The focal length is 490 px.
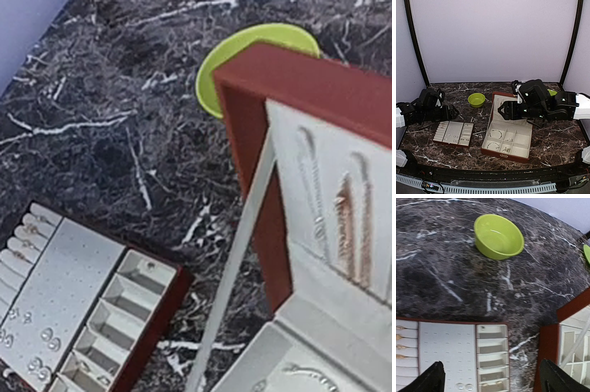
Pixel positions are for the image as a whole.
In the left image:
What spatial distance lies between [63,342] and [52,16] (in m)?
0.621

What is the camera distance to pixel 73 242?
1.450 feet

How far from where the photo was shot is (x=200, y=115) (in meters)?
0.486

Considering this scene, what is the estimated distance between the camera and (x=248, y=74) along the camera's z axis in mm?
167

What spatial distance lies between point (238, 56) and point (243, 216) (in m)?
0.079

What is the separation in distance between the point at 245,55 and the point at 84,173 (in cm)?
36.9

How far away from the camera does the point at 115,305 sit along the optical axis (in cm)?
38.8

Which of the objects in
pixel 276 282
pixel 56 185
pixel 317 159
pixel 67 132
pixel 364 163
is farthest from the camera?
pixel 67 132

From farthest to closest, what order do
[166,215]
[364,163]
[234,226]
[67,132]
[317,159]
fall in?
[67,132] > [166,215] > [234,226] > [317,159] > [364,163]

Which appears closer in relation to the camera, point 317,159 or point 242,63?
point 242,63

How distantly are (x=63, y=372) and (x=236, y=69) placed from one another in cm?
30.4

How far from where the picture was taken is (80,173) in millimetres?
521

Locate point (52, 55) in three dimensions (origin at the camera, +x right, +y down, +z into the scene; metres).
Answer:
(-0.210, -0.209, 0.683)

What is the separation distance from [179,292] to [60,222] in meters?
0.154

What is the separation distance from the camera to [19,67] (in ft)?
2.333

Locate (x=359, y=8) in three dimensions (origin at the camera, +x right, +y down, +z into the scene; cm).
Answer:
(16.9, -19.9, 47.1)

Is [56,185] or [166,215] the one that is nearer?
[166,215]

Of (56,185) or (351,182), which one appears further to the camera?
(56,185)

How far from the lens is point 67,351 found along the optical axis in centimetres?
38.4

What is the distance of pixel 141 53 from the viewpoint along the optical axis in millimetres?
584

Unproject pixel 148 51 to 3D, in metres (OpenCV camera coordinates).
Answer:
(-0.058, -0.177, 0.580)

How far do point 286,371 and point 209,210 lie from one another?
15.9cm

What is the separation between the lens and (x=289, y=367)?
319mm
